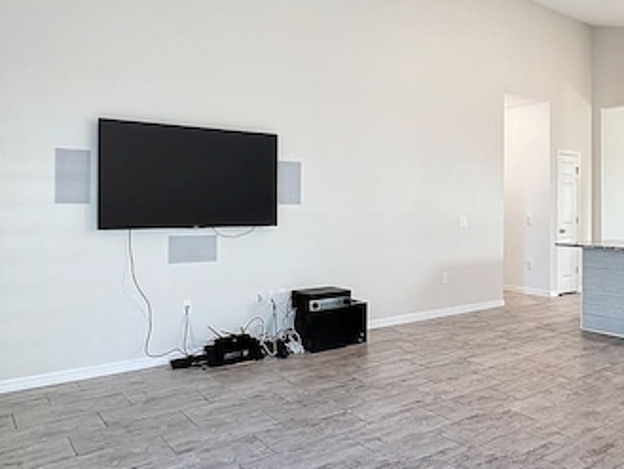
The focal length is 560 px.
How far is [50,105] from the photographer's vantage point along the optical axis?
14.6 ft

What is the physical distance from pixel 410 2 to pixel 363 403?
4415mm

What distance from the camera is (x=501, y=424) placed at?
3.29m

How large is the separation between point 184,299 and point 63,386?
105 centimetres

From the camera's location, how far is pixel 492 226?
22.7 feet

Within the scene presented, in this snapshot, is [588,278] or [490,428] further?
[588,278]

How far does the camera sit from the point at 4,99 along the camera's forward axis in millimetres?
4316

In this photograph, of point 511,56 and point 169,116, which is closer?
point 169,116

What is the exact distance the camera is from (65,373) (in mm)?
4588

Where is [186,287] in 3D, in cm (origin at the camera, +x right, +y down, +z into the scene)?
(-101, 44, 502)

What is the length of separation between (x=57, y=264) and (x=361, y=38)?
137 inches

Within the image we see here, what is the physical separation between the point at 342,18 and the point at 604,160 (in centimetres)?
490

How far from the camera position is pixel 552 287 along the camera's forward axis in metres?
7.75

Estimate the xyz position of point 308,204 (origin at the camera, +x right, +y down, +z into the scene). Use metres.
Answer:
(0.00, -0.31, 5.56)

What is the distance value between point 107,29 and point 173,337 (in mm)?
2508

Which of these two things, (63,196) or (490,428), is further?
(63,196)

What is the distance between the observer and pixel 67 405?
4.09 meters

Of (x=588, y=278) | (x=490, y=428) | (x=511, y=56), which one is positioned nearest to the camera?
(x=490, y=428)

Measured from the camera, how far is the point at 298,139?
17.9 feet

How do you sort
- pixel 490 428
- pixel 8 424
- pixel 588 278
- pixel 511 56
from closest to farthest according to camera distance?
pixel 490 428, pixel 8 424, pixel 588 278, pixel 511 56

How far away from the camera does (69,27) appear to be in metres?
4.48

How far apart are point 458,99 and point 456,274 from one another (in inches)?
84.0

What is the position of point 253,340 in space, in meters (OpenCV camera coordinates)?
(-0.46, 0.91, 5.05)
